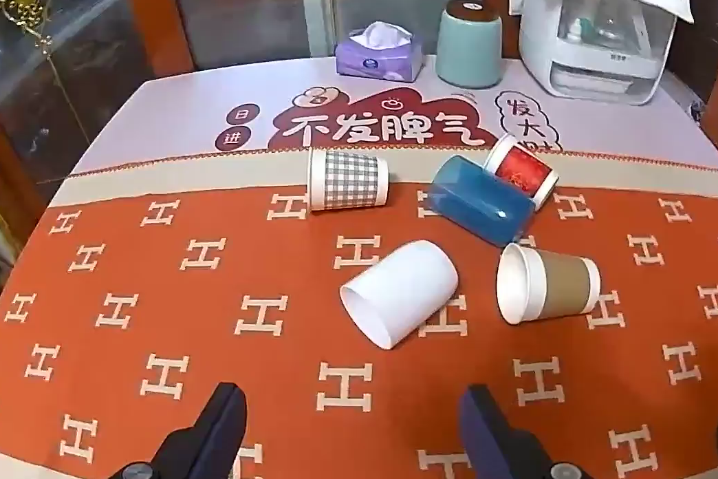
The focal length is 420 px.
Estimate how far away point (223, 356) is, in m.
0.389
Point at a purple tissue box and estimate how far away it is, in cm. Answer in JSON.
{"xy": [401, 62], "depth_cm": 64.5}
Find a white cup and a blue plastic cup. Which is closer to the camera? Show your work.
White cup: at (412, 282), depth ≈ 36.7 cm
Blue plastic cup: at (485, 204), depth ≈ 42.4 cm
Comparison: 36.7 < 42.4
Closer to the camera: white cup
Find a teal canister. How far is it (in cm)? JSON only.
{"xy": [470, 34], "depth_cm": 57.8}
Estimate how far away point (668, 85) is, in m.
2.186
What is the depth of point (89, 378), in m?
0.377
